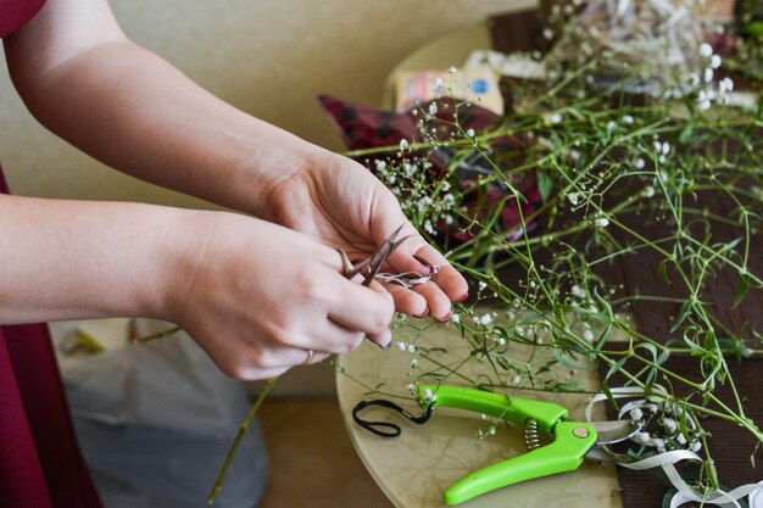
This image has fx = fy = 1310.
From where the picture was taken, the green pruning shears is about 1124 mm away.
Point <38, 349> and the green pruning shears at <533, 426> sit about 520 mm from each other.
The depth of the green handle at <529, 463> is 1078 mm.
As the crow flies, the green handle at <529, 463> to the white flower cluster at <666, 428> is 123 mm.
